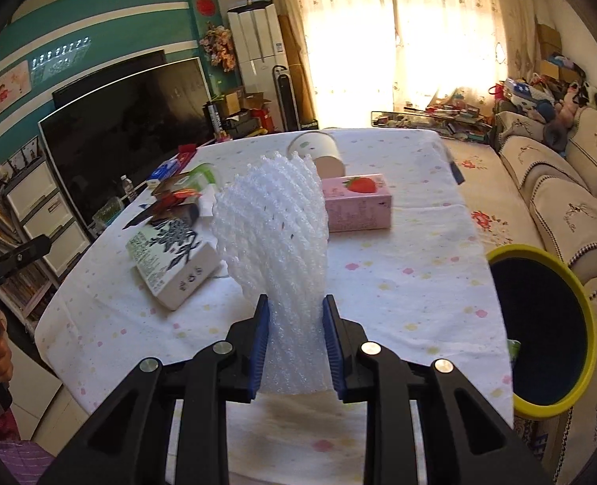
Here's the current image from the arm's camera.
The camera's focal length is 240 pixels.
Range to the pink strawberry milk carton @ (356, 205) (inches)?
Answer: 8.8 inches
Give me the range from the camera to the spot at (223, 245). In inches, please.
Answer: 5.4 inches
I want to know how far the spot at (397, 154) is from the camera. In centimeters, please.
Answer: 35.6 centimeters
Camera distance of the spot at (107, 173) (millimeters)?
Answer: 1260 millimeters
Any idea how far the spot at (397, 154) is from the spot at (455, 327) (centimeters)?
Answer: 29.8 centimeters
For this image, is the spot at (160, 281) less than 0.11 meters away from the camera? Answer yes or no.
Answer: no
